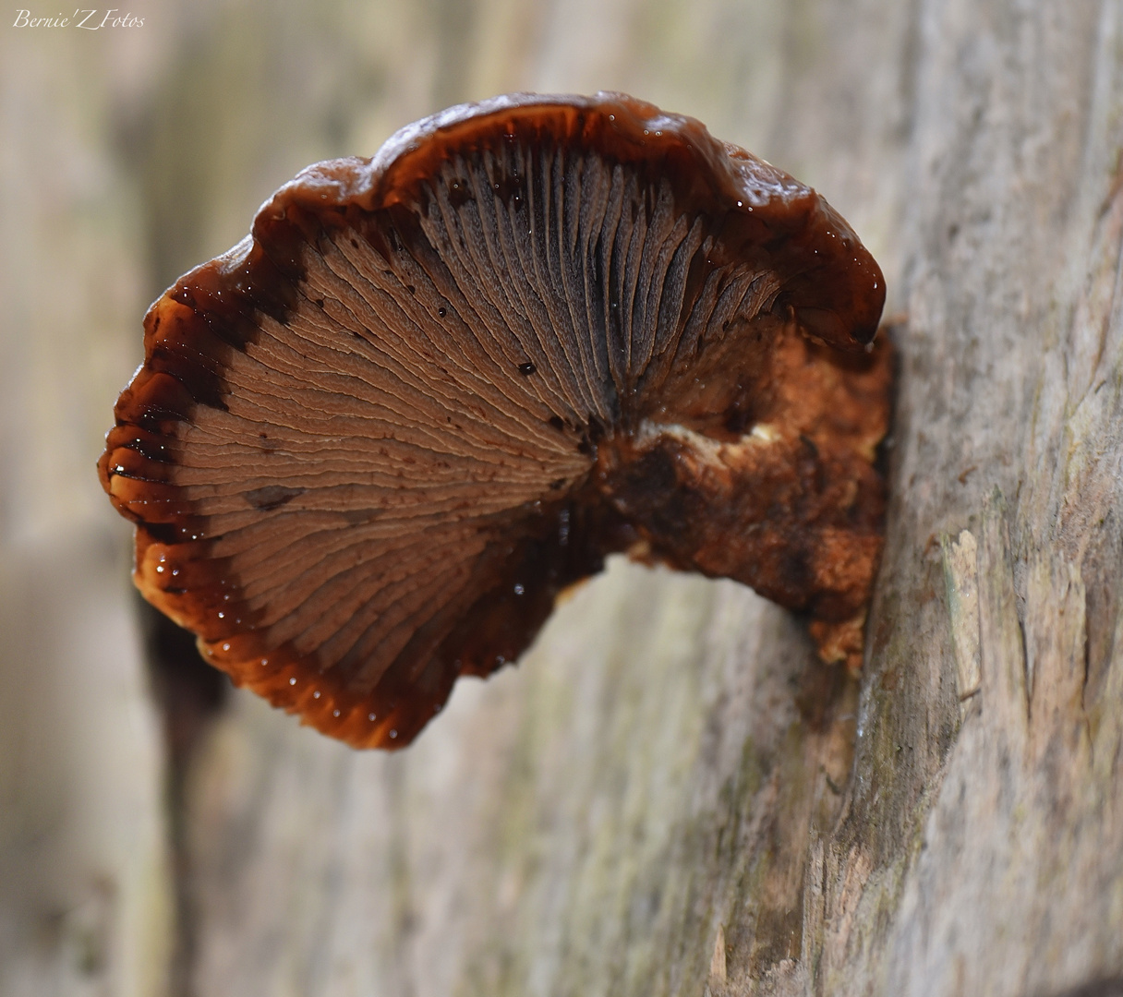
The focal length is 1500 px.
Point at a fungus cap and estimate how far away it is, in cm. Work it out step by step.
Pixel: (503, 402)
Endpoints: (121, 509), (879, 295)
Size in the image = sqrt((879 - 121)^2 + (509 - 295)^2) = 788 px
Real size: about 2.6 cm
Distance from the camera = focal length * real size / size in the image = 1500 * 2.6 / 788 = 4.9 cm
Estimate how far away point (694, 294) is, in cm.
4.8
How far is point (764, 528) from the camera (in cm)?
5.3
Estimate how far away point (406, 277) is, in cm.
4.6
